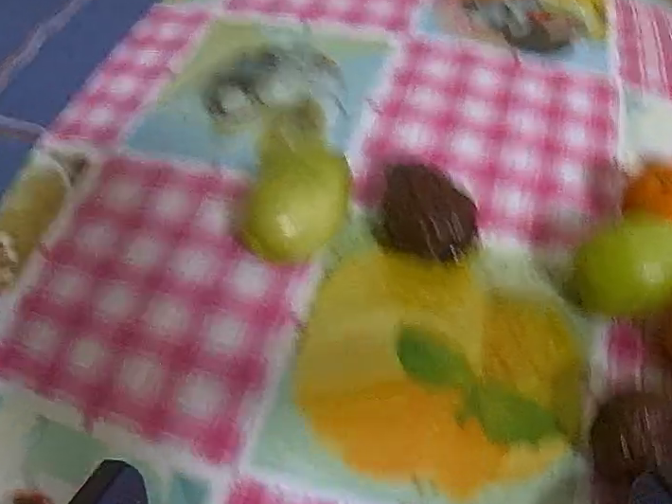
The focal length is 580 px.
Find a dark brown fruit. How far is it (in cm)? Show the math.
Location: (428, 215)
Edges: (380, 204), (476, 219)
Size in pixels = √((476 - 380)² + (219 - 204)²) = 97 px
Actual size ≈ 3.9 cm
Depth = focal length × actual size / size in pixels = 580 × 3.9 / 97 = 23.3 cm
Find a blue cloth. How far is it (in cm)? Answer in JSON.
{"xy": [54, 1], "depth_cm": 34.5}
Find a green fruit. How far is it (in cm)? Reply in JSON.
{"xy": [633, 266], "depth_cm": 20.2}
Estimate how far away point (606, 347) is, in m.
0.22
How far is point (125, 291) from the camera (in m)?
0.23
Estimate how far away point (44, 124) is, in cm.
27.5
